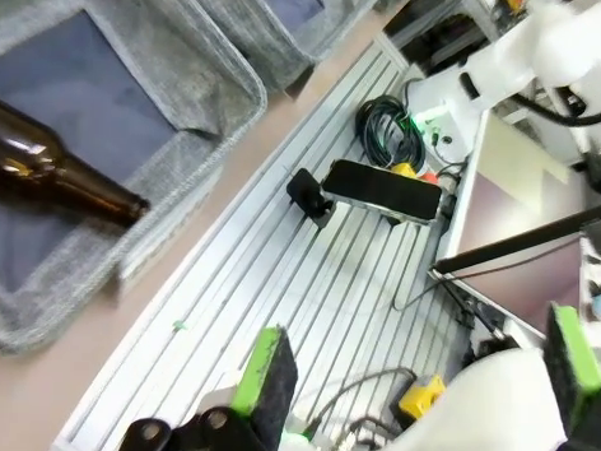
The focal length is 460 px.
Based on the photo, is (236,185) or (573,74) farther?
(573,74)

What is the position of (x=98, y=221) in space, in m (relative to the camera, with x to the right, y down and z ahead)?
(-0.155, -0.002, 0.331)

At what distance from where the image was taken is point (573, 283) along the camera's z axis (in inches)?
37.38

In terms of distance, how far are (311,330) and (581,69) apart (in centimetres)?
61.6

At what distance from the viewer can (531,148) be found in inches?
43.70

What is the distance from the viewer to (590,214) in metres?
0.483

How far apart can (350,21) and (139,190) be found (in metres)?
0.316

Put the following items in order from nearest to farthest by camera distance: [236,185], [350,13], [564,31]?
[236,185], [350,13], [564,31]

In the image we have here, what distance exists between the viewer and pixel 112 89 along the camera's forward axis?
36.7cm

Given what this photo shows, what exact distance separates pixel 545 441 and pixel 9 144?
376mm

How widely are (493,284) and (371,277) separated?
25.0 cm

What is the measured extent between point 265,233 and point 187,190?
1.052ft

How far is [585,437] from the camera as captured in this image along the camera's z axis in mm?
74

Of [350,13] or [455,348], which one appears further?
[455,348]

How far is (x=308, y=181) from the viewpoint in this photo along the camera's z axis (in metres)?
0.690

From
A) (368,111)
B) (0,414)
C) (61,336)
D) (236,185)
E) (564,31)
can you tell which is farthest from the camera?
(368,111)

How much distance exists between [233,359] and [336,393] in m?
0.170

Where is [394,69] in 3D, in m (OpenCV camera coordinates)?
(0.207, -0.350, 0.981)

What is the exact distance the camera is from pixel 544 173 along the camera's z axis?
1.073 m

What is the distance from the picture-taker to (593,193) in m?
2.104

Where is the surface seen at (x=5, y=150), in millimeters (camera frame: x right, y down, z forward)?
(-192, -46, 255)

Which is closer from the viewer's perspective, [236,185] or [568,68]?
[236,185]

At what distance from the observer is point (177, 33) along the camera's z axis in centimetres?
37.8
